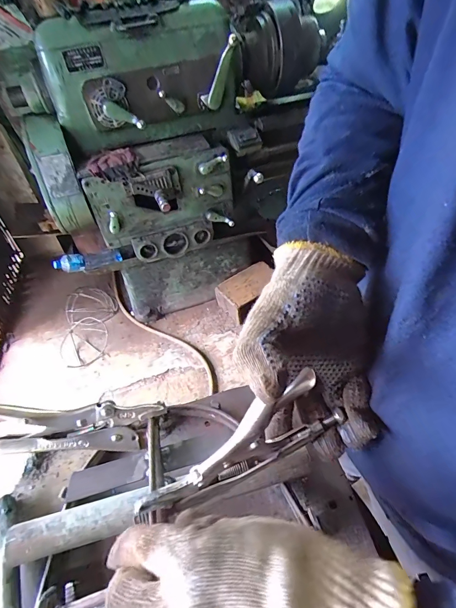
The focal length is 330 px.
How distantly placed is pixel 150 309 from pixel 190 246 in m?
0.428

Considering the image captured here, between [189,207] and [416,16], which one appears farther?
[189,207]

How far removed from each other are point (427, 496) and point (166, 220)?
124.0cm

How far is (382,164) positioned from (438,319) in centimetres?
13.8

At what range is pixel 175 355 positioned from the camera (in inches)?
60.39

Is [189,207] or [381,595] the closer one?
[381,595]

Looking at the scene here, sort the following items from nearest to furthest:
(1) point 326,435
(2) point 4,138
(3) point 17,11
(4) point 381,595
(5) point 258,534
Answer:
(4) point 381,595, (5) point 258,534, (1) point 326,435, (3) point 17,11, (2) point 4,138

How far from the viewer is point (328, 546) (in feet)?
0.558

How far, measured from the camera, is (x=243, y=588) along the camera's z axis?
0.150 meters

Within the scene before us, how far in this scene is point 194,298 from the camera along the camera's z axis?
1.741 m

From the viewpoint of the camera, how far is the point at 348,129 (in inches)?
10.97

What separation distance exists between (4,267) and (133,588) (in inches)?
87.20

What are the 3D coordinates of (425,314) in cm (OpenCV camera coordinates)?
(12.4, 0.6, 20.9)

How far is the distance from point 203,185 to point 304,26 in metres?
0.808

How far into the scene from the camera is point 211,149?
4.055 feet

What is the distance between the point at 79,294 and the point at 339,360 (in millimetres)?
1702

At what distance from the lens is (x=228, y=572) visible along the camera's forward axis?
154mm

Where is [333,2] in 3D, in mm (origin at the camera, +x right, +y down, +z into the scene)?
(448, -1279, 1412)

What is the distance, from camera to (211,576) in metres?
0.153

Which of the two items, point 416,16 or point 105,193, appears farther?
point 105,193

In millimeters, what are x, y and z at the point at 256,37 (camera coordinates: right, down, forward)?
(110, -1031, 1289)

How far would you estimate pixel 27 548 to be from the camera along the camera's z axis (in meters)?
0.301

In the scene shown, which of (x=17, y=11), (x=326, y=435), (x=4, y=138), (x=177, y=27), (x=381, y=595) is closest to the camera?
(x=381, y=595)
